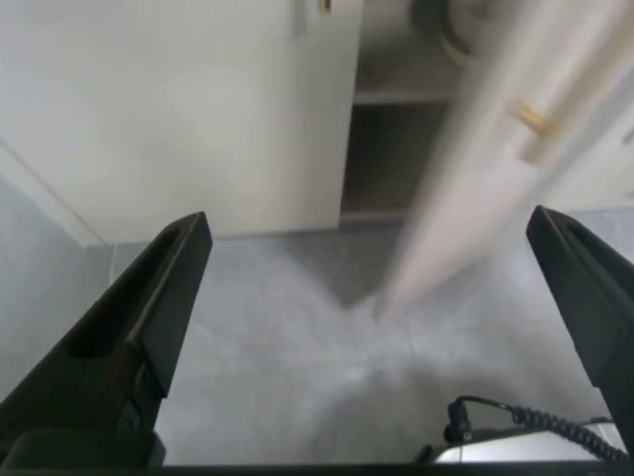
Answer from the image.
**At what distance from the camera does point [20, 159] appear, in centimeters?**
55.7 cm

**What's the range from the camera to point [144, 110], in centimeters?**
49.9 cm

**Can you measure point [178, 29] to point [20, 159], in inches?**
11.8 in

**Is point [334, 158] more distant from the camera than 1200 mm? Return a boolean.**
false

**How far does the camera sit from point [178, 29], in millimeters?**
415 mm

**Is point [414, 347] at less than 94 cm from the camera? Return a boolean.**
true

